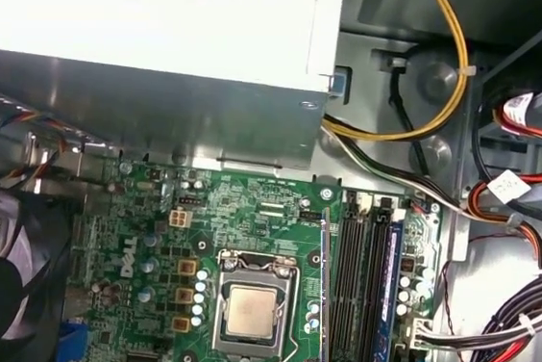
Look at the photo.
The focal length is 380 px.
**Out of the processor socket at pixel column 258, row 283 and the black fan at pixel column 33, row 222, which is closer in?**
black fan

